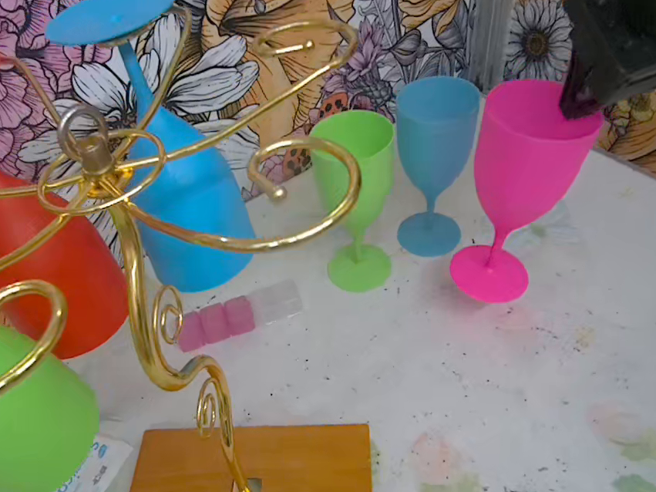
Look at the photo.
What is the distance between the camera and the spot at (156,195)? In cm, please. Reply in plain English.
The spot at (156,195) has a depth from the camera of 33.6 centimetres.
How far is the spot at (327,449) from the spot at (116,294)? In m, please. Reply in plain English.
The direct distance between the spot at (327,449) and the spot at (116,294) works out to 0.217 metres.
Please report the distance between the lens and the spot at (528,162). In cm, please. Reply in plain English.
The camera sees the spot at (528,162) at a depth of 40.7 centimetres.
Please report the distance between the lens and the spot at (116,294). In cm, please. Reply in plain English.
Looking through the camera, the spot at (116,294) is about 35.4 centimetres away.
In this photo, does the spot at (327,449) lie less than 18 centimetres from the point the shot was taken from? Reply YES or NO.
NO
